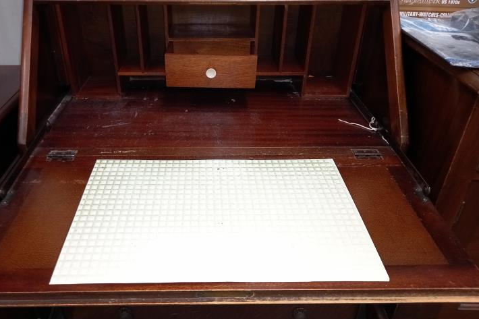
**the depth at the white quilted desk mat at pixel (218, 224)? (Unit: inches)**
34.6 in

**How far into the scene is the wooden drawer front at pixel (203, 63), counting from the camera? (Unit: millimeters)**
1171 mm

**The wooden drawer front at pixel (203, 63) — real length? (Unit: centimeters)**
20.9 cm

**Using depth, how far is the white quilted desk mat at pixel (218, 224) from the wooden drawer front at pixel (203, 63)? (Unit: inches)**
17.1 in

